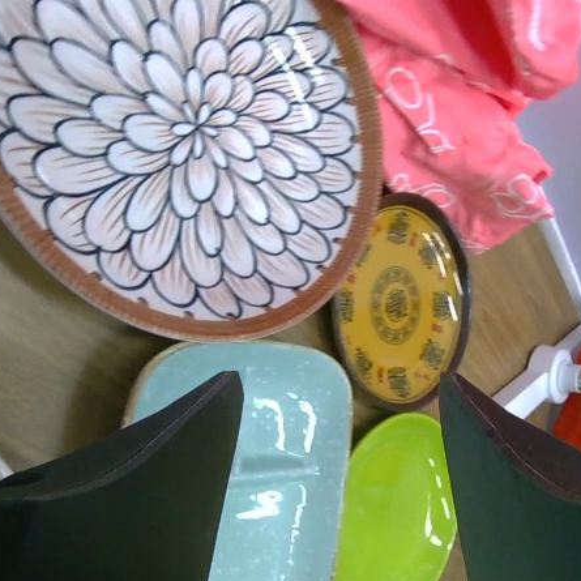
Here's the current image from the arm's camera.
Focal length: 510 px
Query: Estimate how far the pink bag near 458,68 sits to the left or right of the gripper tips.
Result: 2.6 in to the right.
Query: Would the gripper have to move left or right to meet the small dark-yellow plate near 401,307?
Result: Right.
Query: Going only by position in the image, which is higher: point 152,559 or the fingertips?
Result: The fingertips.
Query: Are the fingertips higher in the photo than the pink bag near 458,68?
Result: No.
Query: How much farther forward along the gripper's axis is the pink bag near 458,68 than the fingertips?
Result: 8.9 in.
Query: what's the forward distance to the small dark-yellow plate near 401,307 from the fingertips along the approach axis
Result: 6.4 in.
